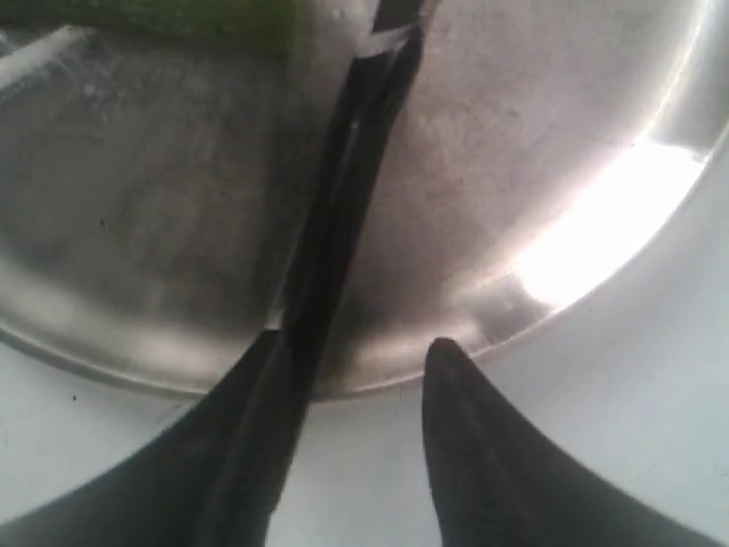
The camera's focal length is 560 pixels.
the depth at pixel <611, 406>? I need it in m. 0.176
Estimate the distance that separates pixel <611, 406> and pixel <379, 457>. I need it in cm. 7.3
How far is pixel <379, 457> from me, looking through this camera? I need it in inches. 6.7
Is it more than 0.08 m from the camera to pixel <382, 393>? yes
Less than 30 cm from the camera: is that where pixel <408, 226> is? yes
